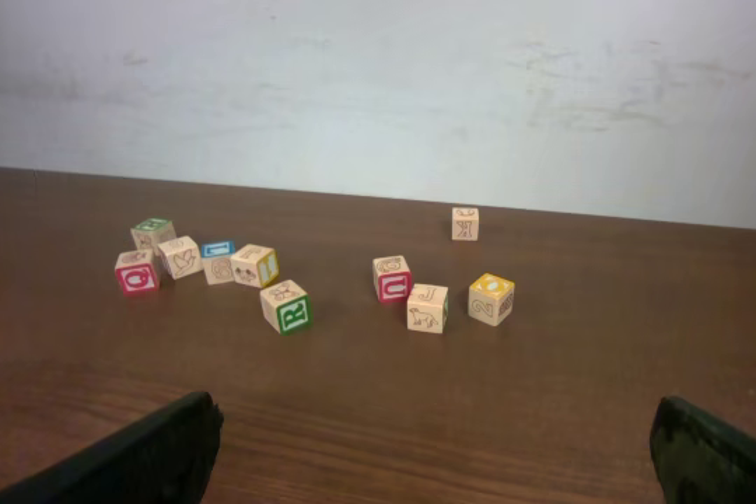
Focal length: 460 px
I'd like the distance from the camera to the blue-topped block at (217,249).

17.5 inches.

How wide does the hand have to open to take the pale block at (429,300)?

1.3 inches.

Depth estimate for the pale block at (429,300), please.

14.9 inches.

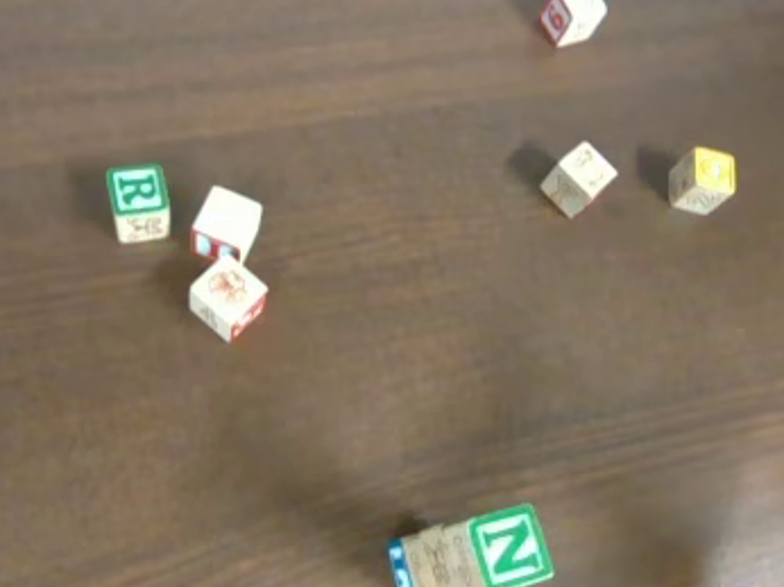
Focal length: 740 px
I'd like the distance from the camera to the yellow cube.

19.4 inches.

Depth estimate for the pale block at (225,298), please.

15.5 inches.

